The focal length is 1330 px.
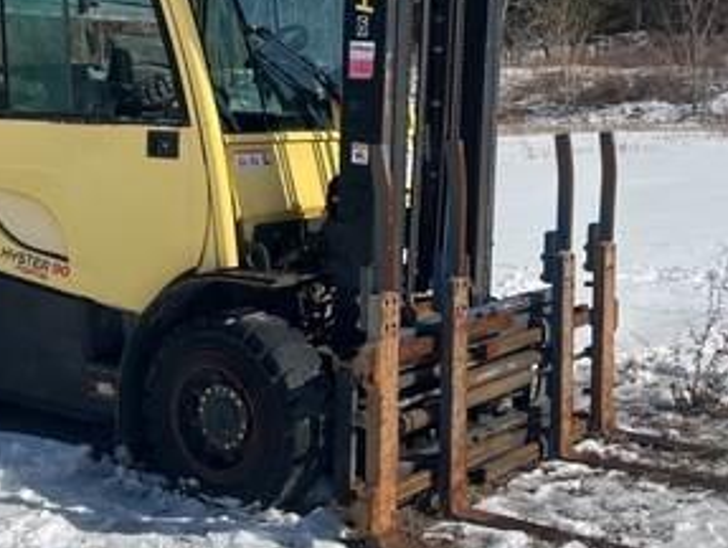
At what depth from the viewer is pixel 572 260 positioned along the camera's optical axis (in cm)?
570

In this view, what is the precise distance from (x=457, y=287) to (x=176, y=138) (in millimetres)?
1220

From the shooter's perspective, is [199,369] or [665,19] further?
[665,19]

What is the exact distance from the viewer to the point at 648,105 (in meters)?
38.4

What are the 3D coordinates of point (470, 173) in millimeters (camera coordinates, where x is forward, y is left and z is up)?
(5578, -449, 423)

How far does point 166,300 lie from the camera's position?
5144mm

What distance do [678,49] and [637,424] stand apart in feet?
132

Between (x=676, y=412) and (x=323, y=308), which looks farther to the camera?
(x=676, y=412)

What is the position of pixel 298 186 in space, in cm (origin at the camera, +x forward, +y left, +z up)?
(532, 26, 35)

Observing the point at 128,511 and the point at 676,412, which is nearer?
the point at 128,511

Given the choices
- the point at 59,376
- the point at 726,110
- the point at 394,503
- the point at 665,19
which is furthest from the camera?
the point at 665,19

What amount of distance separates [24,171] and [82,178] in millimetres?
395

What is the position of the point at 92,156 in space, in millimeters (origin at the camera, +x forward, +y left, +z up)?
(5391, 1106, 481)

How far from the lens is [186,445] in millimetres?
5169

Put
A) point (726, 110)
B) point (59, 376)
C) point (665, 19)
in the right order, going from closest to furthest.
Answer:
point (59, 376) → point (726, 110) → point (665, 19)

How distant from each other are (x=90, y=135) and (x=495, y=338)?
185 cm

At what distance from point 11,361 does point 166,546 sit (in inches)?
66.7

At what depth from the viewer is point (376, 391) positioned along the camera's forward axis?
467 cm

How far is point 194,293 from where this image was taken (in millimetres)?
5099

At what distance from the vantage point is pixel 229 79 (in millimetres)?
5215

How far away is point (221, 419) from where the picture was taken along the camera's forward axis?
198 inches

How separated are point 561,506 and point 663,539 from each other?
0.50 metres

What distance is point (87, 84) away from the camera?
5.42 metres
